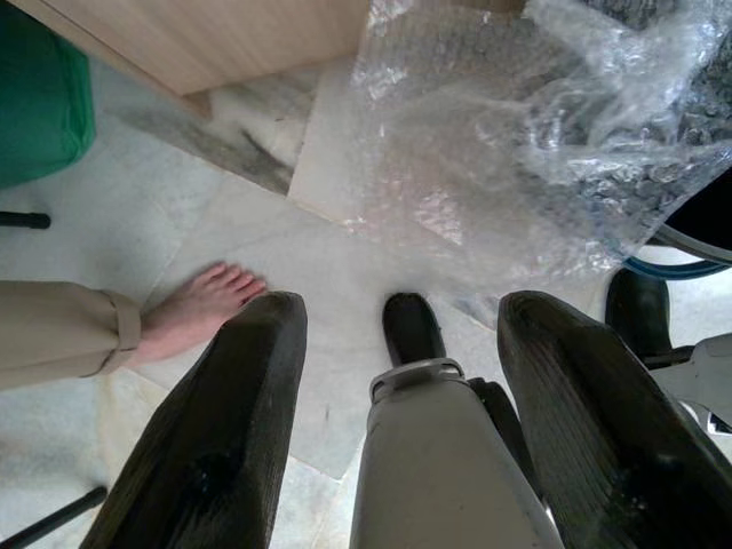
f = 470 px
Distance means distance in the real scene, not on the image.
Q: need distance the spot at pixel (642, 228) to the spot at pixel (579, 201)
Reply in plain English.
A: Estimated: 39 millimeters.
Q: need distance the spot at pixel (315, 439) to the spot at pixel (292, 206)
Reply in plain English.
A: Estimated: 323 millimeters.
Q: need distance the spot at pixel (653, 173) to the spot at pixel (34, 470)
Reply in plain English.
A: Estimated: 862 millimeters.
Q: distance camera the spot at pixel (653, 173)
Reply in plain English.
A: Its depth is about 250 millimeters.
Q: What's the camera depth reading for the spot at pixel (642, 228)? Reply in plain English.
A: I'd estimate 272 millimeters.
